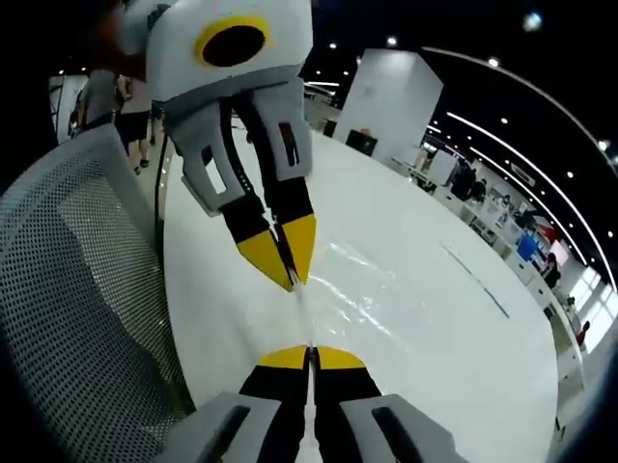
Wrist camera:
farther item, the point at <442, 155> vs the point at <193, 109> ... The point at <442, 155>
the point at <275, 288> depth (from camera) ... 21 cm
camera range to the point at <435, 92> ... 223 cm
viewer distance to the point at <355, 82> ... 240 cm
